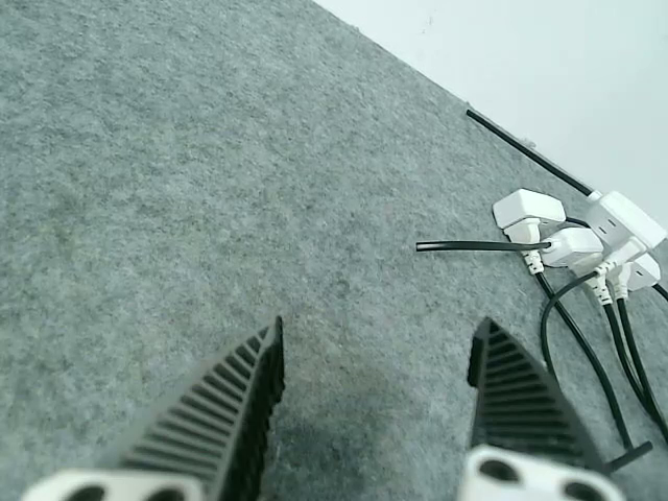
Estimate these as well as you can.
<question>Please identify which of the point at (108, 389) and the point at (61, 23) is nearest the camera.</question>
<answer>point at (108, 389)</answer>
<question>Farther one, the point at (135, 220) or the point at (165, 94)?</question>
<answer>point at (165, 94)</answer>
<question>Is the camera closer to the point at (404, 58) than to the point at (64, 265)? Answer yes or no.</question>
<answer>no</answer>
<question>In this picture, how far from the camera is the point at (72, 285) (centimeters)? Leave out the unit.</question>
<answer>18.0</answer>
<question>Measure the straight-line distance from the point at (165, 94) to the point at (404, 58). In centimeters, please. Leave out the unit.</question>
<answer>25.0</answer>
